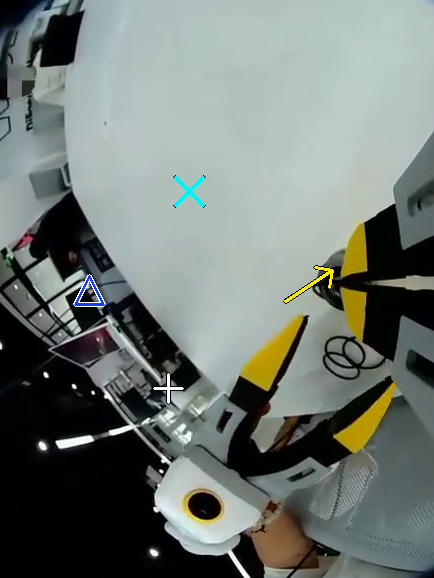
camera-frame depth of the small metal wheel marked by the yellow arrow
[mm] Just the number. 129
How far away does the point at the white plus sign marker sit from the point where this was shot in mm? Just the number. 3315
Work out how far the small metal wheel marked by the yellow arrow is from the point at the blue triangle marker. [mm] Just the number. 2909
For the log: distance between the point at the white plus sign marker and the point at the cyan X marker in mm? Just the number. 3633
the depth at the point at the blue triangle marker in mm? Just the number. 2482
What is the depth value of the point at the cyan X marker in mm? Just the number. 225
